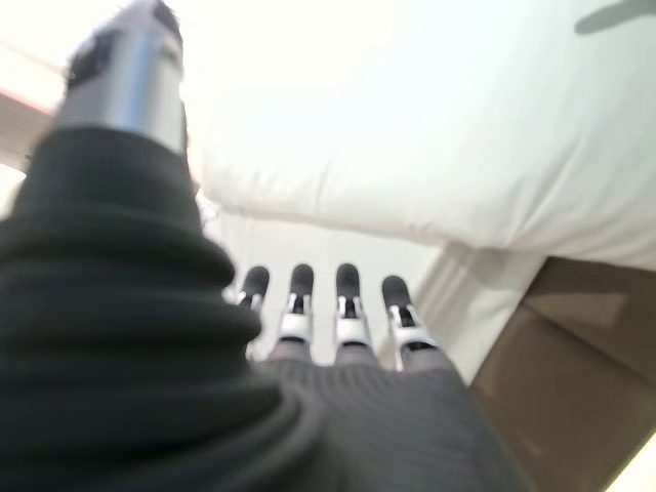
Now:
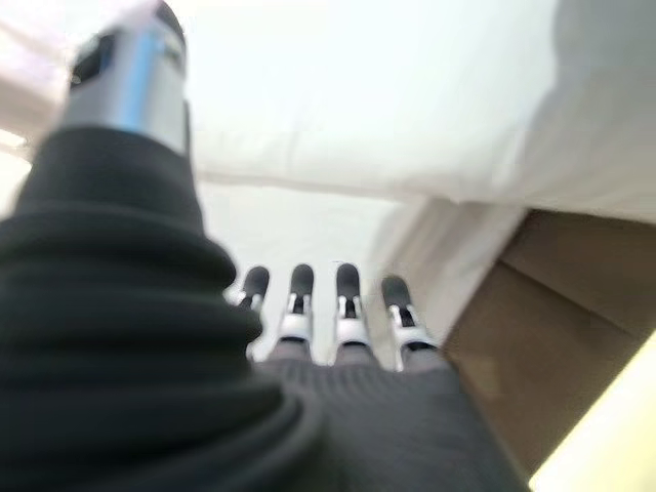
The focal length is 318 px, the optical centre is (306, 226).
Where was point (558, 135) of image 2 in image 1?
[567, 189]
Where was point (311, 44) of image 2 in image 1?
[340, 100]
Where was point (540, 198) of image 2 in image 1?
[556, 246]
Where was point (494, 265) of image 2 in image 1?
[518, 310]
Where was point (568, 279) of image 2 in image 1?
[593, 327]
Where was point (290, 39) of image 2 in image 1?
[322, 94]
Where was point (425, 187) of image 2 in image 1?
[443, 230]
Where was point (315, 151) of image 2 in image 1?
[340, 193]
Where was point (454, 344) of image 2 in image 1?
[478, 389]
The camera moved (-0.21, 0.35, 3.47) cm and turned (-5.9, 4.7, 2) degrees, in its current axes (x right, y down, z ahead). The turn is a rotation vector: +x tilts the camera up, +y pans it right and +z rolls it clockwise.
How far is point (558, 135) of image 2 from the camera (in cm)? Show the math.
Match in image 1: (567, 189)
Lens distortion: too large to triangulate
Estimated depth ≈ 28.6 cm
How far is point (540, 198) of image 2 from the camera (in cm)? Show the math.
Match in image 1: (556, 246)
Lens distortion: too large to triangulate
Estimated depth ≈ 31.6 cm
